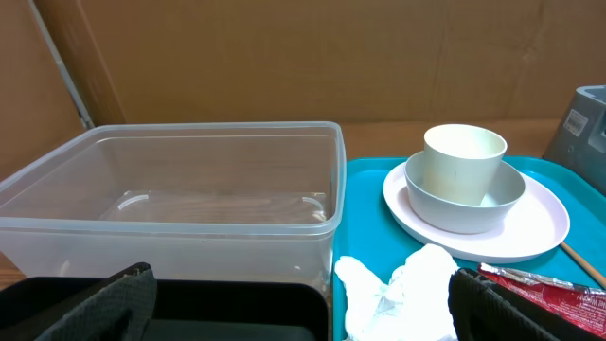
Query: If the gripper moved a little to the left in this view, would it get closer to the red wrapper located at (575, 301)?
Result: no
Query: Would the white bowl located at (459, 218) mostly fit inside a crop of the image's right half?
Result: yes
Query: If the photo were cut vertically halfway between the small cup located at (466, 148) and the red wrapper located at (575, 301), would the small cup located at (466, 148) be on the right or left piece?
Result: left
